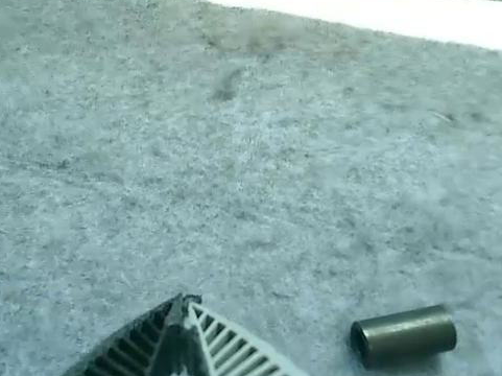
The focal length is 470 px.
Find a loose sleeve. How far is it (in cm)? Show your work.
Position in the image: (404, 335)
Endpoints: (398, 312), (407, 357)
Size in the image = sqrt((407 - 398)^2 + (357 - 312)^2) = 46 px
Physical size: about 1.6 cm
Depth = focal length * physical size / size in the image = 470 * 1.6 / 46 = 16.3 cm
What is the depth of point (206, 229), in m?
0.21
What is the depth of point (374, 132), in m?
0.24
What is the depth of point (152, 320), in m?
0.12
